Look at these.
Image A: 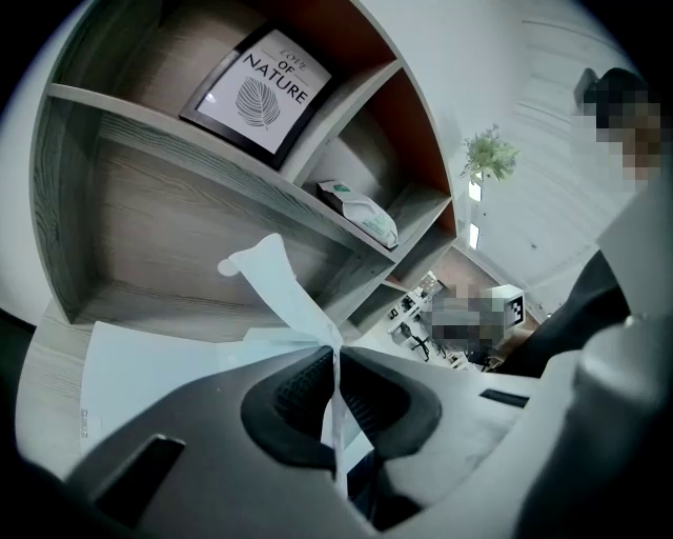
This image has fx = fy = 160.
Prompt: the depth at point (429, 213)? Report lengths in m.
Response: 0.347

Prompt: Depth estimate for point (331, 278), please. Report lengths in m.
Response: 0.513

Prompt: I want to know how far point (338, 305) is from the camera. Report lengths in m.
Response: 0.478

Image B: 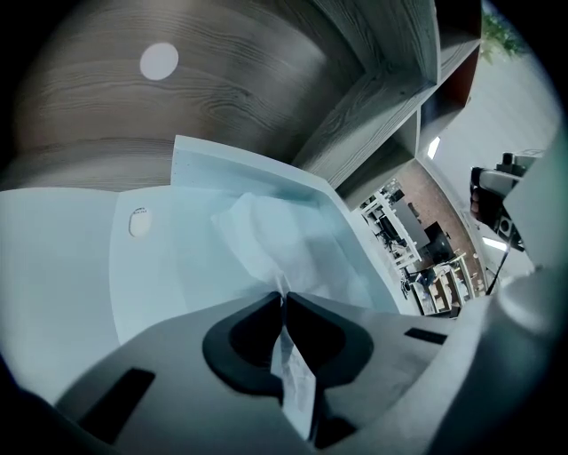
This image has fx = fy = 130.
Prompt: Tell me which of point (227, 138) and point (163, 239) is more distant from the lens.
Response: point (227, 138)

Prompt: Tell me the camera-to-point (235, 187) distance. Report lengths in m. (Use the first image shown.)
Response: 0.224

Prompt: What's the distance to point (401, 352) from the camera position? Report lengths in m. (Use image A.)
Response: 2.272

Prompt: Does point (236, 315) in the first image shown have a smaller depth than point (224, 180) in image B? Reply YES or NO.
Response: NO

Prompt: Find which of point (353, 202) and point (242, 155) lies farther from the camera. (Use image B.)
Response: point (353, 202)

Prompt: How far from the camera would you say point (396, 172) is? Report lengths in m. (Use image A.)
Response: 0.360

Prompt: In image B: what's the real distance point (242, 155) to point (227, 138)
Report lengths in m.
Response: 0.132

